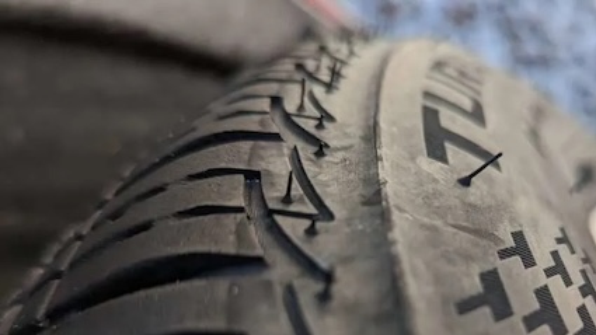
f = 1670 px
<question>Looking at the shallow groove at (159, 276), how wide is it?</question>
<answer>0.5 cm</answer>
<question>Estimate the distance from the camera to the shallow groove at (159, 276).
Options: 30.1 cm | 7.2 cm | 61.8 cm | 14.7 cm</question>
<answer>30.1 cm</answer>
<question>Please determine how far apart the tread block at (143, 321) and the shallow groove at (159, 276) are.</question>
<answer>1.6 cm</answer>
